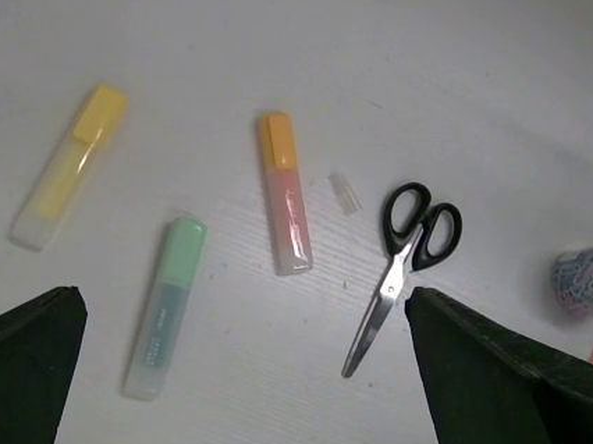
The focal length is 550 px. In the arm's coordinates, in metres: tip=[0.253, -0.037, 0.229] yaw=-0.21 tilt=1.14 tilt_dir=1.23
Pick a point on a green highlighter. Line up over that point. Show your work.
Green highlighter: pixel (177, 265)
Spot straight below the gripper: (171, 337)
Error right in the picture: about 0.001 m
Error up in the picture: about 0.046 m
Picture right, in the arm's axes = (cos(yaw), sin(yaw)) = (cos(-0.21), sin(-0.21)) = (0.978, -0.208)
Picture up, in the arm's axes = (-sin(yaw), cos(yaw)) = (0.208, 0.978)
Move = error right * picture right + error up * picture up = 0.001 * (0.978, -0.208) + 0.046 * (0.208, 0.978) = (0.011, 0.045) m
Target = tip + move = (0.253, -0.037) + (0.011, 0.045) = (0.264, 0.008) m
Length of the move = sqrt(0.011^2 + 0.045^2) = 0.046 m
Lined up to begin with (within 0.02 m)? 0.046 >= 0.02, so no
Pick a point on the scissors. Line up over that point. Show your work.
Scissors: pixel (407, 241)
Spot straight below the gripper: (171, 337)
Error right in the picture: about 0.175 m
Error up in the picture: about 0.073 m
Picture right, in the arm's axes = (cos(yaw), sin(yaw)) = (cos(-0.21), sin(-0.21)) = (0.978, -0.208)
Picture up, in the arm's axes = (-sin(yaw), cos(yaw)) = (0.208, 0.978)
Move = error right * picture right + error up * picture up = 0.175 * (0.978, -0.208) + 0.073 * (0.208, 0.978) = (0.186, 0.035) m
Target = tip + move = (0.253, -0.037) + (0.186, 0.035) = (0.439, -0.002) m
Length of the move = sqrt(0.186^2 + 0.035^2) = 0.189 m
Lined up to begin with (within 0.02 m)? 0.189 >= 0.02, so no
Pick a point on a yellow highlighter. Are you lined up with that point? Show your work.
Yellow highlighter: pixel (42, 216)
Spot straight below the gripper: (171, 337)
Error right in the picture: about -0.084 m
Error up in the picture: about 0.075 m
Picture right, in the arm's axes = (cos(yaw), sin(yaw)) = (cos(-0.21), sin(-0.21)) = (0.978, -0.208)
Picture up, in the arm's axes = (-sin(yaw), cos(yaw)) = (0.208, 0.978)
Move = error right * picture right + error up * picture up = -0.084 * (0.978, -0.208) + 0.075 * (0.208, 0.978) = (-0.067, 0.091) m
Target = tip + move = (0.253, -0.037) + (-0.067, 0.091) = (0.186, 0.054) m
Length of the move = sqrt((-0.067)^2 + 0.091^2) = 0.113 m
Lined up (within 0.02 m)? 0.113 >= 0.02, so no
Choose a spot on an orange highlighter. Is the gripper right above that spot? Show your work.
Orange highlighter: pixel (293, 248)
Spot straight below the gripper: (171, 337)
Error right in the picture: about 0.082 m
Error up in the picture: about 0.062 m
Picture right, in the arm's axes = (cos(yaw), sin(yaw)) = (cos(-0.21), sin(-0.21)) = (0.978, -0.208)
Picture up, in the arm's axes = (-sin(yaw), cos(yaw)) = (0.208, 0.978)
Move = error right * picture right + error up * picture up = 0.082 * (0.978, -0.208) + 0.062 * (0.208, 0.978) = (0.093, 0.044) m
Target = tip + move = (0.253, -0.037) + (0.093, 0.044) = (0.346, 0.007) m
Length of the move = sqrt(0.093^2 + 0.044^2) = 0.103 m
Lined up (within 0.02 m)? 0.103 >= 0.02, so no
